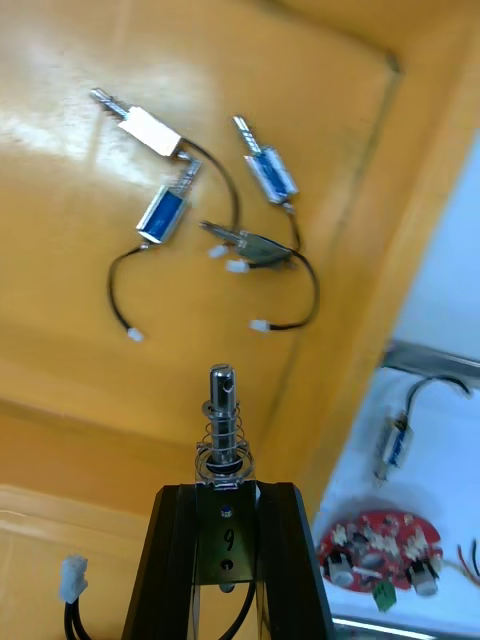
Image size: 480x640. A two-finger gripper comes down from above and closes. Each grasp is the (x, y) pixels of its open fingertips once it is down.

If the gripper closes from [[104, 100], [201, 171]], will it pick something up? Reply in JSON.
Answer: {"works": true}

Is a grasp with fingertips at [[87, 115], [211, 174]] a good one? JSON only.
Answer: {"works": true}

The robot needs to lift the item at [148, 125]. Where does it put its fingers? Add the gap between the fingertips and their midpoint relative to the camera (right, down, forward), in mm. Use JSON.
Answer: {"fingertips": [[137, 164], [171, 107]], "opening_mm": 36, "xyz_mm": [-42, -97, 217]}

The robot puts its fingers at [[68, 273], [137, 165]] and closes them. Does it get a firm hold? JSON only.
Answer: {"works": false, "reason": "misses"}

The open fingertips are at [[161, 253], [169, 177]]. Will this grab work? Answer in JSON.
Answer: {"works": true}

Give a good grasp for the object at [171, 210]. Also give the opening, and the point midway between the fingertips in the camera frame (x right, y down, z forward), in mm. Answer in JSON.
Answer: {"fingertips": [[127, 268], [201, 161]], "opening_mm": 75, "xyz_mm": [-39, -55, 228]}

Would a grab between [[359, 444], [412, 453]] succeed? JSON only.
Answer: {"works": true}

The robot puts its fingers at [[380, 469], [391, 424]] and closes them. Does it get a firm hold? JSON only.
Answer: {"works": false, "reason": "too_narrow"}

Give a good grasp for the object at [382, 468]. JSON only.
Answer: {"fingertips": [[362, 442], [409, 451]]}

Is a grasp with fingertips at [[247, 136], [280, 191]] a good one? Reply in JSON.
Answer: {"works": false, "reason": "too_narrow"}

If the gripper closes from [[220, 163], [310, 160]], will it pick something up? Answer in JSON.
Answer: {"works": true}

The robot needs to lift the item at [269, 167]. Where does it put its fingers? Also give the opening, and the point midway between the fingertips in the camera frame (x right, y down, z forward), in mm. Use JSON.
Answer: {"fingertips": [[236, 180], [291, 148]], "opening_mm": 36, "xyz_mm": [19, -83, 224]}

